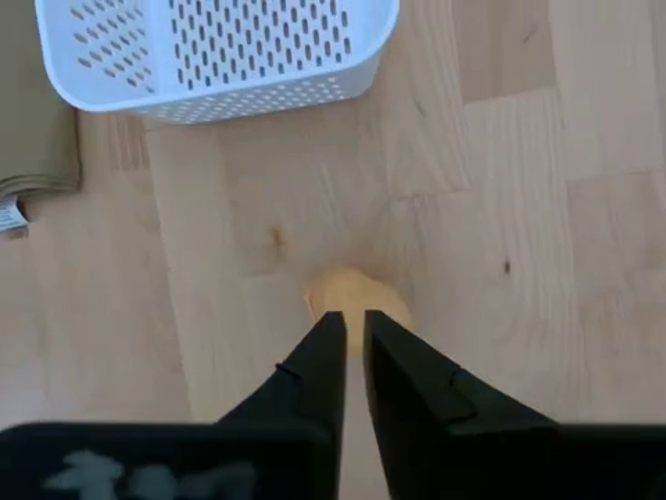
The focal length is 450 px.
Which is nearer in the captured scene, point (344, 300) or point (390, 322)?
point (390, 322)

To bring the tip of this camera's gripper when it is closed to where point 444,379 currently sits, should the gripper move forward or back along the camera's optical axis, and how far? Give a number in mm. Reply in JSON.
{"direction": "back", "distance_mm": 40}

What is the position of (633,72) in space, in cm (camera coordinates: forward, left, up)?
(23.6, -15.3, 9.1)

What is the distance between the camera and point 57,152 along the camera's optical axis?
0.836 feet

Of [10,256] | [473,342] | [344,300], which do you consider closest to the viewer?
[344,300]

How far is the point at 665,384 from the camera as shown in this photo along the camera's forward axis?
246mm

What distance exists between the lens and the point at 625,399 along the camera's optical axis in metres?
0.249

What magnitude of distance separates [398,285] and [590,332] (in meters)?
0.105

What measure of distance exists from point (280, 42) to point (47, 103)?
0.144 metres

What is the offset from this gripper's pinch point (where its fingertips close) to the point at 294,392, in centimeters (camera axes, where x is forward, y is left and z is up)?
(-4.6, 1.0, -0.1)

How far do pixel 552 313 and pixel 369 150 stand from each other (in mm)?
134

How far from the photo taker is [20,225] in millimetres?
275

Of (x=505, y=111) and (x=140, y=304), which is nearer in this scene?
(x=505, y=111)

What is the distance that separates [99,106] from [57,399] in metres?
0.213

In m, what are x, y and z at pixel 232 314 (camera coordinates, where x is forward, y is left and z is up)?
(0.269, 0.061, -0.039)

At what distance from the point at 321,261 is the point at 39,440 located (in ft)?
0.750

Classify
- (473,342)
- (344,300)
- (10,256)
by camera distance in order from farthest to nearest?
1. (10,256)
2. (473,342)
3. (344,300)

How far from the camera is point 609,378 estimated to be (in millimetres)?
249

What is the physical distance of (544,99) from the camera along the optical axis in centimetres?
24.2

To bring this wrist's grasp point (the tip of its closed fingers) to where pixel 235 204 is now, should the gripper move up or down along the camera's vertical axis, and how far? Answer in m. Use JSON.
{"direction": "up", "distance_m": 0.046}

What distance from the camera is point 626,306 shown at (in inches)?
9.67

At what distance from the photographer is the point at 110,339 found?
27.9cm

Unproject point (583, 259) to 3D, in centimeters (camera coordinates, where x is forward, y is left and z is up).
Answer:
(24.6, -13.3, -0.5)

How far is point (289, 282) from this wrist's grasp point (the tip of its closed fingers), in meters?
0.157

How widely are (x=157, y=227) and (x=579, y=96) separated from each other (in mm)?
247

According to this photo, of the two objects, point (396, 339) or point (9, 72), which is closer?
point (396, 339)

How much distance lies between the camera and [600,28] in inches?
9.30
